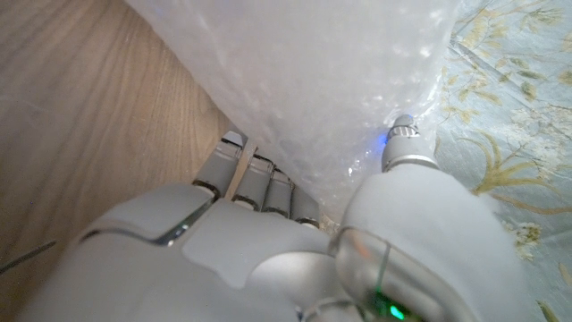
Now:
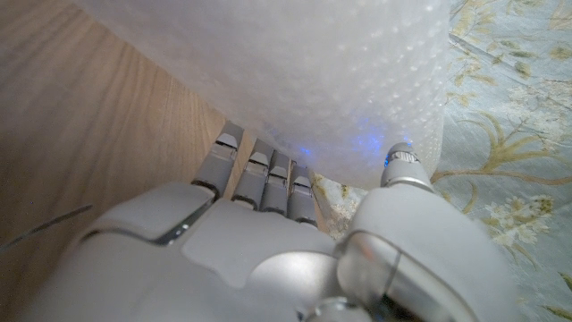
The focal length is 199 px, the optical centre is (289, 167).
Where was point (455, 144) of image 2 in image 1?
[451, 161]
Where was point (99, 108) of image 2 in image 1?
[74, 126]
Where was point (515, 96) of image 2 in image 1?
[517, 118]
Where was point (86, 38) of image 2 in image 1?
[64, 43]
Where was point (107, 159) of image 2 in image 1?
[79, 184]
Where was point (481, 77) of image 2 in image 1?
[486, 94]
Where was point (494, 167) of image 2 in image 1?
[487, 190]
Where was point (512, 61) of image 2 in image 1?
[519, 81]
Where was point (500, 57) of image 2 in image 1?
[507, 75]
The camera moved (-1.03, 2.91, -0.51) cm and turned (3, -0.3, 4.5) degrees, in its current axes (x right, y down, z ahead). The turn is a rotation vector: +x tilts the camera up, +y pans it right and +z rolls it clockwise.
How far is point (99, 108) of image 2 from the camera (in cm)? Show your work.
Match in image 1: (74, 126)
Lens distortion: small
Without the rotation = (74, 126) rotated by (-3, 0.3, -4.5) degrees = (76, 154)
Shift in y = 154 - 108 = 46 px
Pixels from centre = 154 - 167 = -13 px
Depth = (focal length · move down - pixels from centre · move ahead) / shift = (199 · 2.91 - (-13) · (-0.51)) / 46 = (579.09 - 6.63) / 46 = 572.46 / 46 = 12.4 cm
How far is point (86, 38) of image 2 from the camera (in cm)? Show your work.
Match in image 1: (64, 43)
Lens distortion: small, but non-square pixels can throw off triangulation
Estimated depth ≈ 15.1 cm
